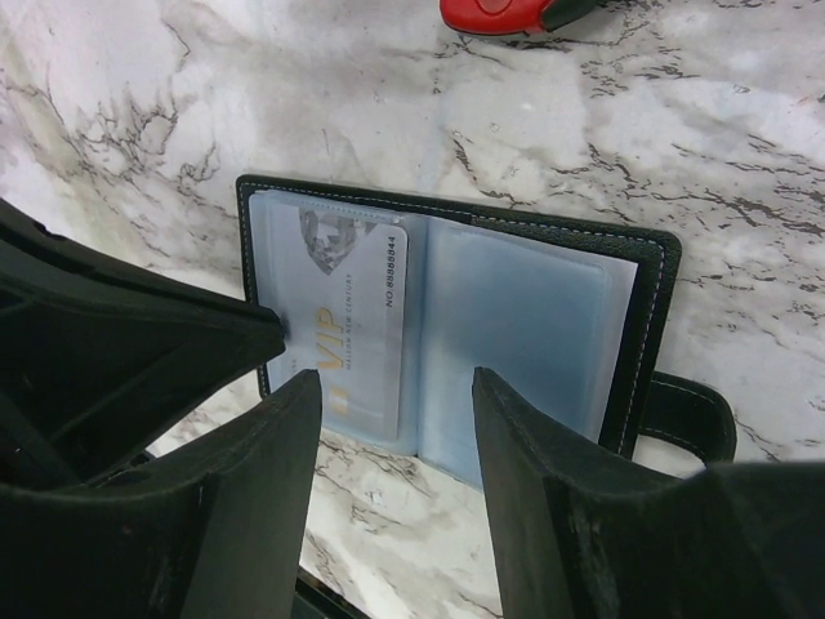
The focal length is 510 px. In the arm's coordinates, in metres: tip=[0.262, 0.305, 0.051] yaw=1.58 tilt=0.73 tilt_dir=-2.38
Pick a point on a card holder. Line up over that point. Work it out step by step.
Card holder: pixel (551, 302)
Spot straight below the gripper: (440, 345)
Error right in the picture ≈ 0.038 m
Error up in the picture ≈ 0.026 m
Picture right, in the arm's axes = (cos(yaw), sin(yaw)) = (cos(1.58), sin(1.58)) = (-0.009, 1.000)
Picture up, in the arm's axes = (-sin(yaw), cos(yaw)) = (-1.000, -0.009)
Move = error right × picture right + error up × picture up = 0.038 × (-0.009, 1.000) + 0.026 × (-1.000, -0.009) = (-0.026, 0.038) m
Target = tip + move = (0.262, 0.305) + (-0.026, 0.038) = (0.236, 0.343) m
Length of the move = √((-0.026)² + 0.038²) = 0.046 m
Lined up before moving (within 0.02 m)? 0.046 ≥ 0.02, so no
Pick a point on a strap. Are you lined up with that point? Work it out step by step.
Strap: pixel (689, 415)
Spot straight below the gripper: (440, 345)
Error right in the picture ≈ 0.077 m
Error up in the picture ≈ -0.007 m
Picture right, in the arm's axes = (cos(yaw), sin(yaw)) = (cos(1.58), sin(1.58)) = (-0.009, 1.000)
Picture up, in the arm's axes = (-sin(yaw), cos(yaw)) = (-1.000, -0.009)
Move = error right × picture right + error up × picture up = 0.077 × (-0.009, 1.000) + (-0.007) × (-1.000, -0.009) = (0.006, 0.077) m
Target = tip + move = (0.262, 0.305) + (0.006, 0.077) = (0.268, 0.382) m
Length of the move = √(0.006² + 0.077²) = 0.077 m
Lined up (within 0.02 m)? 0.077 ≥ 0.02, so no
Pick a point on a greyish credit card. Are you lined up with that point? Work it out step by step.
Greyish credit card: pixel (339, 263)
Spot straight below the gripper: (440, 345)
Error right in the picture ≈ -0.037 m
Error up in the picture ≈ 0.025 m
Picture right, in the arm's axes = (cos(yaw), sin(yaw)) = (cos(1.58), sin(1.58)) = (-0.009, 1.000)
Picture up, in the arm's axes = (-sin(yaw), cos(yaw)) = (-1.000, -0.009)
Move = error right × picture right + error up × picture up = -0.037 × (-0.009, 1.000) + 0.025 × (-1.000, -0.009) = (-0.025, -0.037) m
Target = tip + move = (0.262, 0.305) + (-0.025, -0.037) = (0.237, 0.268) m
Length of the move = √((-0.025)² + (-0.037)²) = 0.045 m
Lined up (within 0.02 m)? 0.045 ≥ 0.02, so no
